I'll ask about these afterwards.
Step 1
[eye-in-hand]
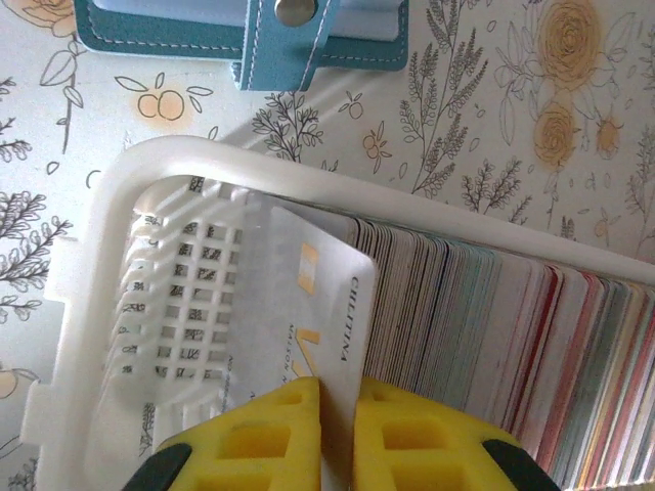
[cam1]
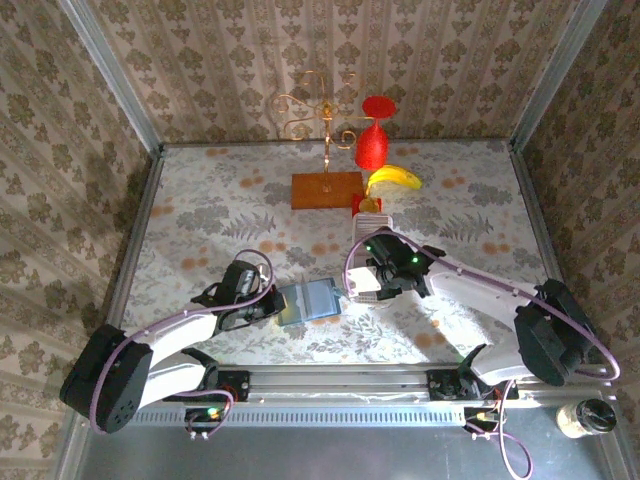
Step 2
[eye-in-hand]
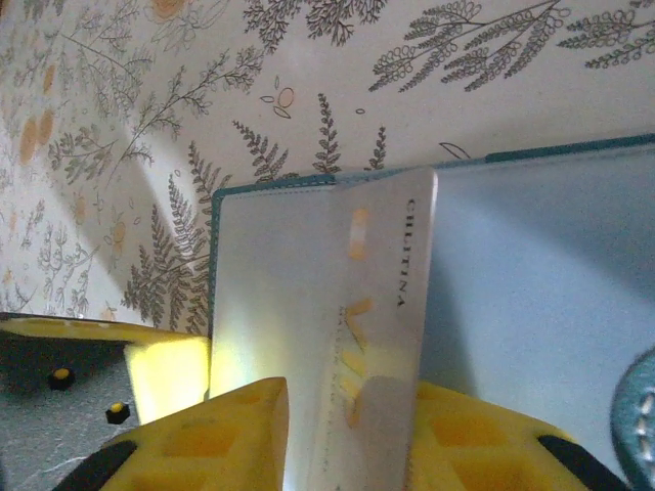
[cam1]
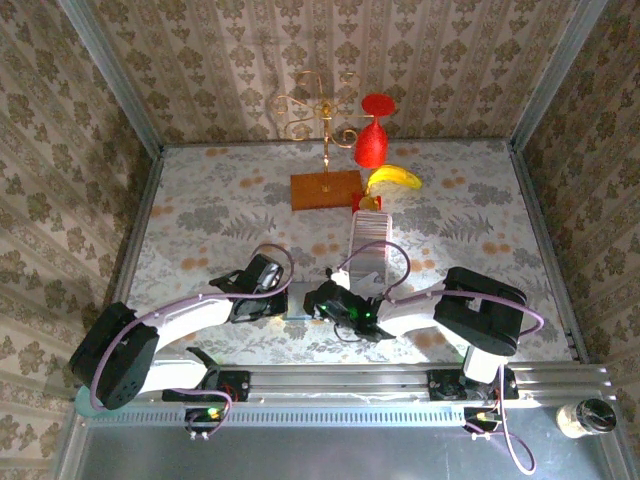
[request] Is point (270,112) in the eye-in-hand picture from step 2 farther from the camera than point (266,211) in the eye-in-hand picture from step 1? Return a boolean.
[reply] true
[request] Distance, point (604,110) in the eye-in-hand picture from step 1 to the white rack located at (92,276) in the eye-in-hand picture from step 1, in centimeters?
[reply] 23.2
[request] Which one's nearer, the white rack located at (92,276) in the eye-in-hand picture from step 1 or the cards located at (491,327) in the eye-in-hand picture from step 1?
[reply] white rack
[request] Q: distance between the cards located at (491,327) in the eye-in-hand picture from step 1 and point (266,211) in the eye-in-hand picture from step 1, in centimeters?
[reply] 7.5
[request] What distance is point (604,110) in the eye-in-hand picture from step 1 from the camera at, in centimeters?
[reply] 19.8
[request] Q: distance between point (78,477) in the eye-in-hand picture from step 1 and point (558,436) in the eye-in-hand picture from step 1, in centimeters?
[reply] 15.1
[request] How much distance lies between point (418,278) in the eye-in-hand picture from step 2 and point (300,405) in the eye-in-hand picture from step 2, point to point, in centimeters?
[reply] 6.1
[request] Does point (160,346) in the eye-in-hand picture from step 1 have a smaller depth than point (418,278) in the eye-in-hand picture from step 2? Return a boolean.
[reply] false
